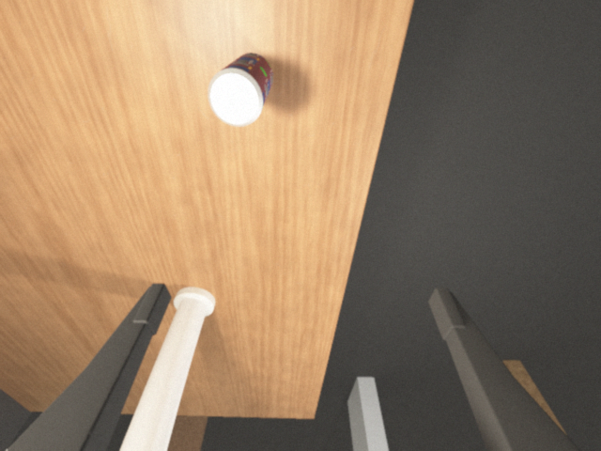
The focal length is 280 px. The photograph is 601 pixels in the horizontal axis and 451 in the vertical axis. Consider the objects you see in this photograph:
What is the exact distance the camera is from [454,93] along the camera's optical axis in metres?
1.023

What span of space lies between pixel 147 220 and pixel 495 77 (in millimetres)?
1195

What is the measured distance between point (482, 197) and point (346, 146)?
114.7 centimetres

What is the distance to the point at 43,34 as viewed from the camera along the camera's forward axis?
1.146 ft

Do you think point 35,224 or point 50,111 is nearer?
point 50,111

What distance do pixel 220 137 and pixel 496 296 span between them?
192.6 centimetres

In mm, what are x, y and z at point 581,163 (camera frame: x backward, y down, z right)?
(-1189, -261, 1191)

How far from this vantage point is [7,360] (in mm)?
833

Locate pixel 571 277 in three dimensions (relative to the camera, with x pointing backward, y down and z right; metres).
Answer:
(-1.612, 0.299, 1.555)

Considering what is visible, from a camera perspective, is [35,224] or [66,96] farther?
[35,224]

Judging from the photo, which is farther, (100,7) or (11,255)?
(11,255)

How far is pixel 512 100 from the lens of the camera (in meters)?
1.037

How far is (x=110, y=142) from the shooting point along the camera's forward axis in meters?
0.432

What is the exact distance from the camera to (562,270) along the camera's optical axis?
157.5 cm

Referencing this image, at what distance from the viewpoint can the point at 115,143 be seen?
43.3 centimetres

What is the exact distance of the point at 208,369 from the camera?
0.865m

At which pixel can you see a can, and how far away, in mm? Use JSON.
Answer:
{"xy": [240, 89], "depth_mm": 264}

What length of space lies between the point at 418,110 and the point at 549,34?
438 mm
